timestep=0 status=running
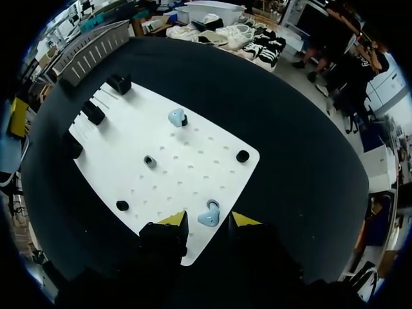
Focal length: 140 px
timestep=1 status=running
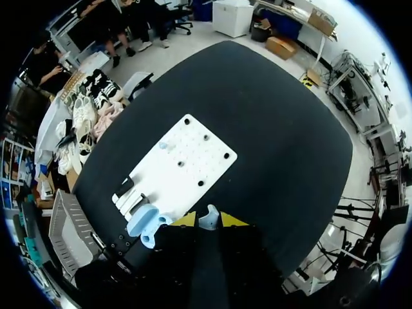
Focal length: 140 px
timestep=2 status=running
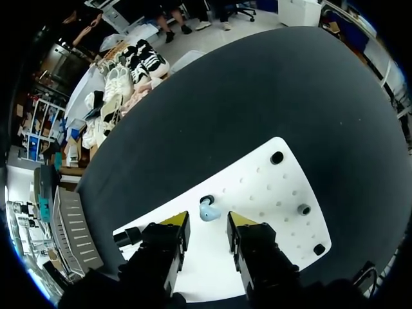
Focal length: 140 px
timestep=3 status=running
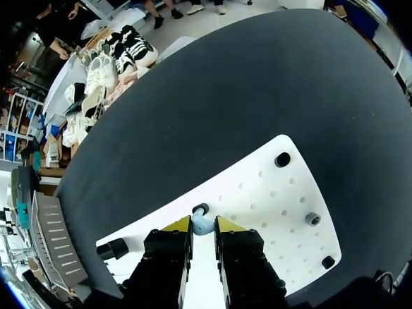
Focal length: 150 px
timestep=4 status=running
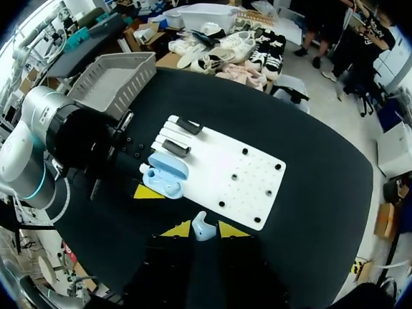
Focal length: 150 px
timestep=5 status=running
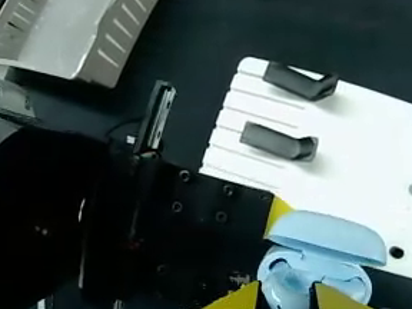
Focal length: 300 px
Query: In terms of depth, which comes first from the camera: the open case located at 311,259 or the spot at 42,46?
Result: The open case located at 311,259.
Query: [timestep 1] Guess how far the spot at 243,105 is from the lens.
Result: 324 mm.
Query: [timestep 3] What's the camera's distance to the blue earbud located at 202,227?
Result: 87 mm.
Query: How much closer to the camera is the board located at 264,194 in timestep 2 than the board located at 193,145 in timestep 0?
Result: 27 mm.
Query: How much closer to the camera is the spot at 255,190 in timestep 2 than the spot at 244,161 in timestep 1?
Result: 172 mm.
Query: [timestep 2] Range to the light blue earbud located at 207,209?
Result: 107 mm.
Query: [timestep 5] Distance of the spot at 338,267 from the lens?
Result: 93 mm.
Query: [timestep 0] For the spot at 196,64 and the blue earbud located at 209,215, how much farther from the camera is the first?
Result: 92 mm.
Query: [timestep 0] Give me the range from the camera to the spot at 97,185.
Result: 131 mm.
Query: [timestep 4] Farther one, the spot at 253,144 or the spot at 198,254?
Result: The spot at 253,144.
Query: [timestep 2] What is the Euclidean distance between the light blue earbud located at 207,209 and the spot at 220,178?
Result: 40 mm.
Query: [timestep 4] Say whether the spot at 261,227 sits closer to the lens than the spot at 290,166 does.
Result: Yes.
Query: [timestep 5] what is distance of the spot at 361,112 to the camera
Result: 251 mm.
